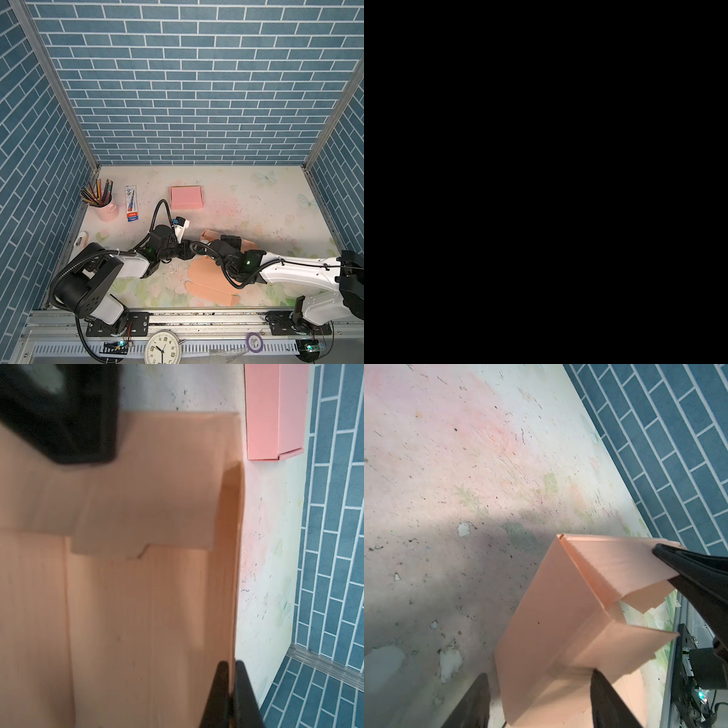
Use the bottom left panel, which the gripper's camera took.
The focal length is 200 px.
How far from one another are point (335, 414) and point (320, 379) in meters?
0.077

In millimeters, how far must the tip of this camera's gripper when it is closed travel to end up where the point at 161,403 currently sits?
176

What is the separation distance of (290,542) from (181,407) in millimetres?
389

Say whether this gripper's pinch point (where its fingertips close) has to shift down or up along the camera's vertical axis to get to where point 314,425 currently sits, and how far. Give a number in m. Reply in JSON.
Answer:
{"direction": "up", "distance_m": 0.322}

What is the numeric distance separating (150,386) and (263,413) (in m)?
0.137

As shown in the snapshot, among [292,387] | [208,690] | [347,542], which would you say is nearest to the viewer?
[208,690]

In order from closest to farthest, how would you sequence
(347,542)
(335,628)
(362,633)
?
1. (347,542)
2. (362,633)
3. (335,628)

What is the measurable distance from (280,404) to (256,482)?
0.096 m

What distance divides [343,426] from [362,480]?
120 millimetres

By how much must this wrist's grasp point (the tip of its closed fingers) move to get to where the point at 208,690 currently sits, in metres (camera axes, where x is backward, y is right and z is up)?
(-0.009, -0.007, -0.013)

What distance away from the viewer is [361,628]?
1.588 feet

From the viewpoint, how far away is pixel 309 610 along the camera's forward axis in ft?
1.924

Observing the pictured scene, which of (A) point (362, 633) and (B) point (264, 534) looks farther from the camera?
(A) point (362, 633)

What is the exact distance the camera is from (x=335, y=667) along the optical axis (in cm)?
56.6

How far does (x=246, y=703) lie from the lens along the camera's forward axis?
63mm

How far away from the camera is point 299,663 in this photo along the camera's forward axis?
2.088ft

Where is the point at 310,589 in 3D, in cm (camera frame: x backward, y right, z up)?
(-56.3, 39.6, -12.6)

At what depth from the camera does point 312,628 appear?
23.64 inches

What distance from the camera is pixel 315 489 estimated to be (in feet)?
1.552

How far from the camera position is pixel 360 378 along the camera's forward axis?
0.355m

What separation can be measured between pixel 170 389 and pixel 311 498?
18.51 inches

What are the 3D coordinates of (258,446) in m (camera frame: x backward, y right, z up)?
(-0.244, 0.095, 0.115)

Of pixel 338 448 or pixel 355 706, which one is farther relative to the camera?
pixel 355 706

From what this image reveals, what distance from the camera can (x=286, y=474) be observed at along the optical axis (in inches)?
14.33

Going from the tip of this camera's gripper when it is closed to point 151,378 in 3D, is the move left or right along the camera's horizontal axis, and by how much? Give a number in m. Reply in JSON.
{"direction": "left", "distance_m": 0.039}

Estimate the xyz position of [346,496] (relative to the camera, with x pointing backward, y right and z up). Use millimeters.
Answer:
(-425, 393, 113)

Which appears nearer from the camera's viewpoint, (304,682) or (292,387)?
(292,387)
